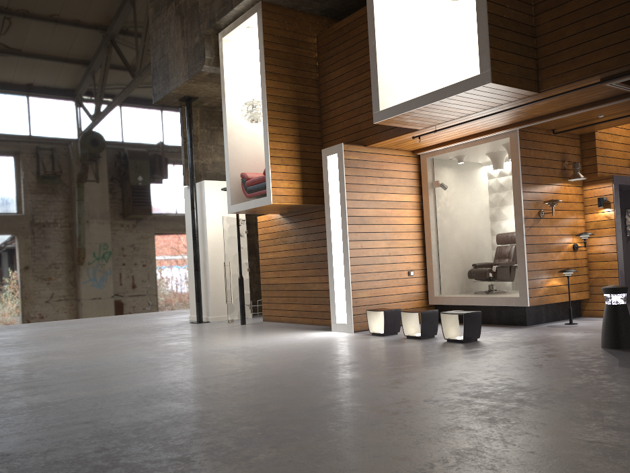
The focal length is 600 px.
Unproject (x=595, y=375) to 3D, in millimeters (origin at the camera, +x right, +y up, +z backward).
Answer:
(2438, -1211, -5162)

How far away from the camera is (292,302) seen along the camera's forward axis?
1186 cm

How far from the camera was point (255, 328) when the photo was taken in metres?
11.4

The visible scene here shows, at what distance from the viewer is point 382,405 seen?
4476 mm

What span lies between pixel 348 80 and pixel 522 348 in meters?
5.56

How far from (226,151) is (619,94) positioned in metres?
6.80

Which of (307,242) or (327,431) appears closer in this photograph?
(327,431)

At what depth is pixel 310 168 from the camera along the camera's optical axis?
35.4ft

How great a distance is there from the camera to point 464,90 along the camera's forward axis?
23.5 feet

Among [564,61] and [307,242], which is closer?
[564,61]

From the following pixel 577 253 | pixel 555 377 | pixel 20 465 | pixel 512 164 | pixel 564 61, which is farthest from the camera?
pixel 577 253

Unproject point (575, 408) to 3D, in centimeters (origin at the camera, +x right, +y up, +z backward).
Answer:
(181, -119, -410)

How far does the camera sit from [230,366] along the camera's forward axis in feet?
22.2

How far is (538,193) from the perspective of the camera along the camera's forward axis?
30.6 feet

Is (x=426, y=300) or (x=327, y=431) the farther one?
(x=426, y=300)

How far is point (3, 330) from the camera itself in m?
14.2

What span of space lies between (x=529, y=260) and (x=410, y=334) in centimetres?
222

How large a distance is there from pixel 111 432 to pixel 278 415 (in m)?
1.17

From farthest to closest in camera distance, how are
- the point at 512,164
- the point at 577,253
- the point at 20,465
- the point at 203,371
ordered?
the point at 577,253 → the point at 512,164 → the point at 203,371 → the point at 20,465

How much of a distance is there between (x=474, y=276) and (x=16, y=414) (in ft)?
25.7

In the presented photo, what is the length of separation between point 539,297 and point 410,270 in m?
2.23

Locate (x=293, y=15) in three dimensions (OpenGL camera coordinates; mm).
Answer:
(-387, 3963, -10839)

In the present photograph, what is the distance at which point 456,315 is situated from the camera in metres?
8.14
